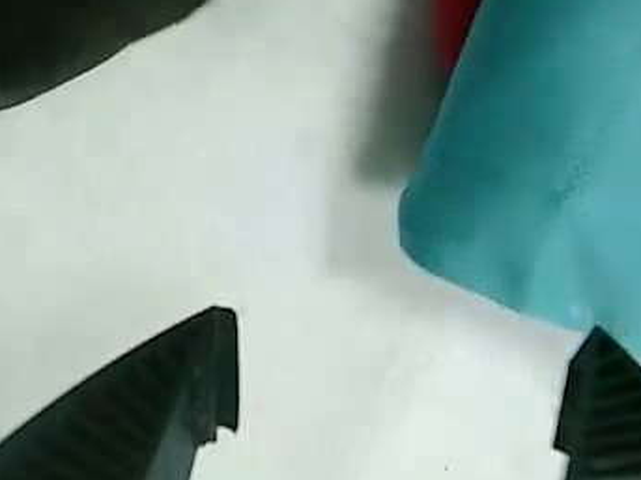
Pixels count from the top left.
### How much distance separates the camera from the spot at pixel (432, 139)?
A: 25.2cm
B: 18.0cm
B

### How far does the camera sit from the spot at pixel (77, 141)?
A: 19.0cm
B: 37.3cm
A

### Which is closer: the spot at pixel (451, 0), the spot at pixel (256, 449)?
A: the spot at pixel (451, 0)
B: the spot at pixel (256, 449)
A

